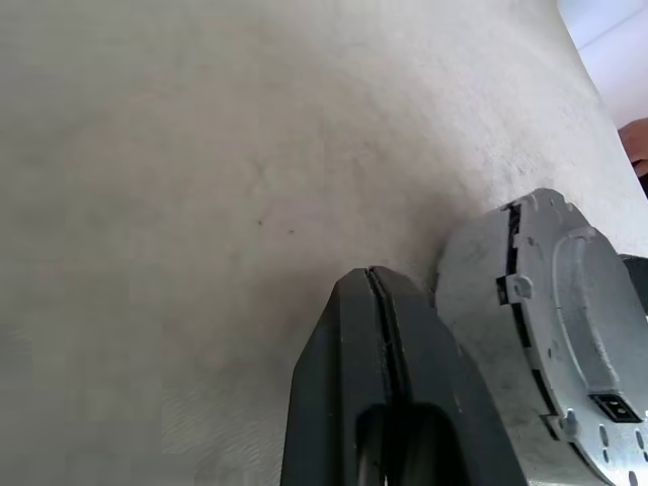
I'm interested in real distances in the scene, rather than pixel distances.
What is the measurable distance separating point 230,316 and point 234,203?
1.16 inches

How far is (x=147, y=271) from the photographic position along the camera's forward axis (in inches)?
3.24

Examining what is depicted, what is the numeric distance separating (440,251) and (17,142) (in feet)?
0.41

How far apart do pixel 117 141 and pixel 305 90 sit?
0.07 meters

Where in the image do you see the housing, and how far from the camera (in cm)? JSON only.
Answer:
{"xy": [547, 303], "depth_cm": 10.5}

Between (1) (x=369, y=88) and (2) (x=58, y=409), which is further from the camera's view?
(1) (x=369, y=88)

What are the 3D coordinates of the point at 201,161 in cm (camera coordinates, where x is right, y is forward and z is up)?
(-3.0, 10.1, 2.1)

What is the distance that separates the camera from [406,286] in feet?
0.26

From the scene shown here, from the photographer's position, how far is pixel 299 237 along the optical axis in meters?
0.11

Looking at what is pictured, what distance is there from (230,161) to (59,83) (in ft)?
0.13

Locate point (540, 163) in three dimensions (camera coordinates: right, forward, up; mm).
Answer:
(138, 253, 53)

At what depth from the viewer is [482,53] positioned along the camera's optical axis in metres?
0.27

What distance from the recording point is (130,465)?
0.07 m

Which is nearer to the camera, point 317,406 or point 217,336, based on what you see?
point 317,406

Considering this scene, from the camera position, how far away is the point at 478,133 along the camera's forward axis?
21.3 centimetres

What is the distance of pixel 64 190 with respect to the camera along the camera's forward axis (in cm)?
7.9

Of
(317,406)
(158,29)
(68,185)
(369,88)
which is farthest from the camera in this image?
(369,88)

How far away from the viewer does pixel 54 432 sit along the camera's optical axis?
0.07 m
